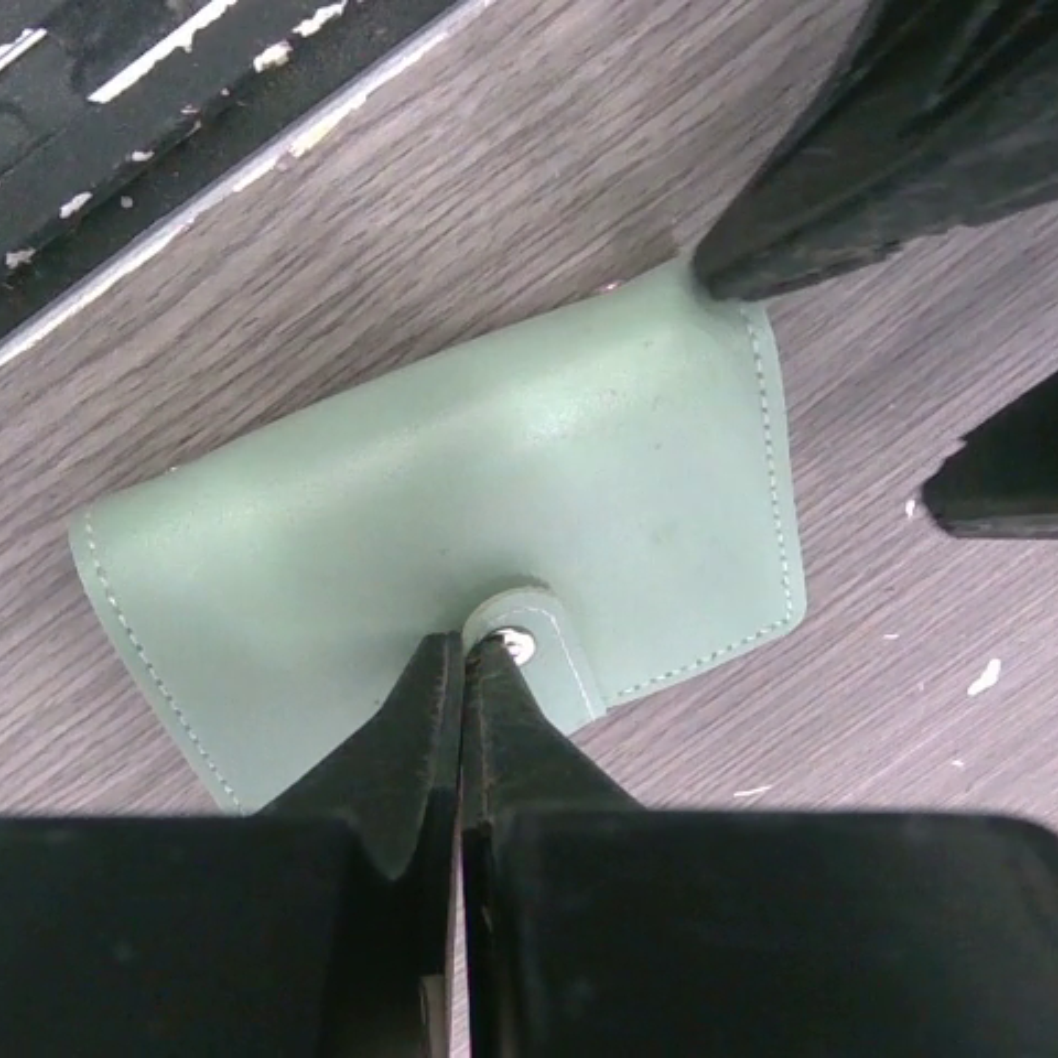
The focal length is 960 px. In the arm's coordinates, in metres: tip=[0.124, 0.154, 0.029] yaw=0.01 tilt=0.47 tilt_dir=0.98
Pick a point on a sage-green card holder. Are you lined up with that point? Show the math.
Sage-green card holder: at (532, 494)
Where the gripper would land: (420, 576)
Error right in the image: about 0.012 m
Error up in the image: about 0.026 m
Image right, in the arm's axes = (cos(yaw), sin(yaw)) = (cos(0.01), sin(0.01)) = (1.000, 0.010)
Image up, in the arm's axes = (-sin(yaw), cos(yaw)) = (-0.010, 1.000)
Move = error right * image right + error up * image up = 0.012 * (1.000, 0.010) + 0.026 * (-0.010, 1.000) = (0.012, 0.026) m
Target = tip + move = (0.124, 0.154) + (0.012, 0.026) = (0.136, 0.180) m
Length of the move = sqrt(0.012^2 + 0.026^2) = 0.029 m
Lined up (within 0.02 m)? 0.029 >= 0.02, so no
